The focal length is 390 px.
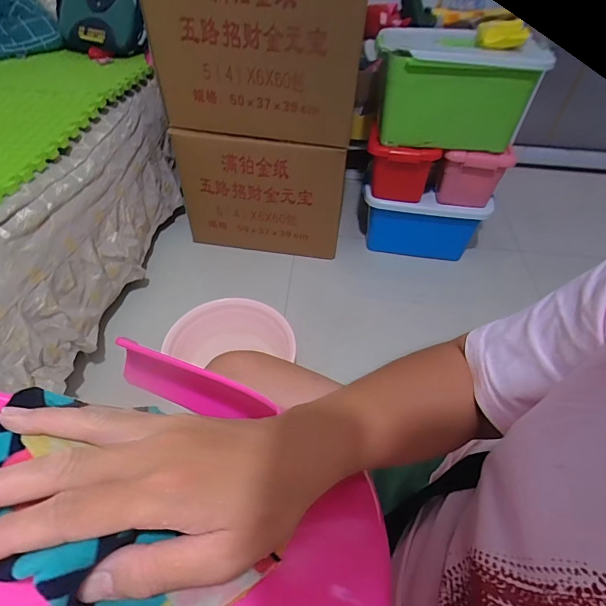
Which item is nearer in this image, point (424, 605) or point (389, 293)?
point (424, 605)

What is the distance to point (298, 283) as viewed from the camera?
136.0 centimetres

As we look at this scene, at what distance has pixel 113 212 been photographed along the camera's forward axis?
107.8 cm

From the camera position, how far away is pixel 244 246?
1385 mm

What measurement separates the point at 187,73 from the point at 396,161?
0.60 metres

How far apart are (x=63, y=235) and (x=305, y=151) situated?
2.081 feet

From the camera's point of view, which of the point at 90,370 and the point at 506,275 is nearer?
the point at 90,370

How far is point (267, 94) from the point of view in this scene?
1050 mm

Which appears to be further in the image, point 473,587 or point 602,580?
point 473,587

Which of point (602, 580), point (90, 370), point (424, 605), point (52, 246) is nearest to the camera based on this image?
point (602, 580)

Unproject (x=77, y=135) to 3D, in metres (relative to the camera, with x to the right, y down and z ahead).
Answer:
(-0.569, -0.420, 0.993)

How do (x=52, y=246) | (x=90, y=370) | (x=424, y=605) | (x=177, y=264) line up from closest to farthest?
(x=424, y=605) → (x=52, y=246) → (x=90, y=370) → (x=177, y=264)

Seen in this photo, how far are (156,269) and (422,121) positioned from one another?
3.144 feet

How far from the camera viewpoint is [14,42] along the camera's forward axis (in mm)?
1335

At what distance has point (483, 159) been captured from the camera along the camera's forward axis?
1.07m

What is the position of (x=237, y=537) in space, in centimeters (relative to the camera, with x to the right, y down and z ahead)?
(-2.8, 10.1, 17.0)

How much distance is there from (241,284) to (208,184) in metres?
0.36

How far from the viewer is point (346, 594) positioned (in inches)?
8.23

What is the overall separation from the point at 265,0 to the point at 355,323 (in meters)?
0.98

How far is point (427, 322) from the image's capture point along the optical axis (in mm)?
1495

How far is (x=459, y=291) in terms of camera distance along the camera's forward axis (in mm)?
1471

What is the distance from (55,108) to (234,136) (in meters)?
0.49

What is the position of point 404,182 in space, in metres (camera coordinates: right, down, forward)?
(0.313, -0.370, 1.215)
